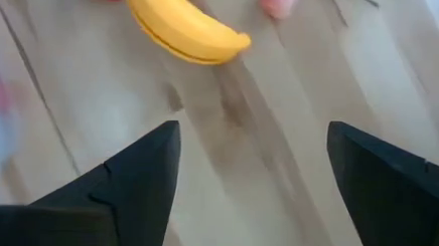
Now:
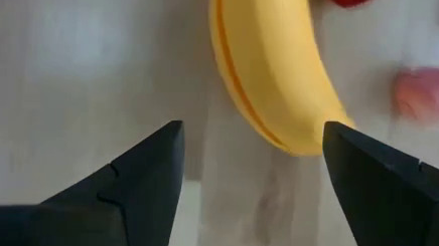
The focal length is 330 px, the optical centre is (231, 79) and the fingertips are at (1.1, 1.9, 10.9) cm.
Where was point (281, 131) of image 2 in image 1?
[209, 54]
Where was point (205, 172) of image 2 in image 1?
[183, 100]
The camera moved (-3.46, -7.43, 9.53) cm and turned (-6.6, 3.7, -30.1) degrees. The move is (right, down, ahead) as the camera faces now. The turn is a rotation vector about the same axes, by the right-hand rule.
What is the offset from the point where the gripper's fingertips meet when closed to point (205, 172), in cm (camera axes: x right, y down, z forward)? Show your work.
Same point in image 1: (183, 100)
Lens distortion: small
Without the rotation = (183, 100) rotated by (6.6, -3.7, 30.1) degrees = (167, 31)
Parallax in y = 31 - 172 = -141 px
Pixels from centre = 31 - 79 = -48 px
Depth = (focal length · move down - pixels from centre · move ahead) / parallax = (330 · (-7.43) - (-48) · 9.53) / (-141) = (-2451.9 - (-457.44)) / (-141) = -1994.46 / (-141) = 14.1 cm
Right of the camera = (x - centre x) · depth / focal length = (205 - 231) · 14.1 / 330 = -1.1 cm
Down from the camera = (y - centre y) · depth / focal length = (172 - 79) · 14.1 / 330 = 4.0 cm
Offset = (right, down, depth) - fingertips = (-1.1, 4.0, 14.1) - (1.1, 1.9, 10.9) = (-2.2, 2.1, 3.2) cm
Would closing now pinch that exact spot? no
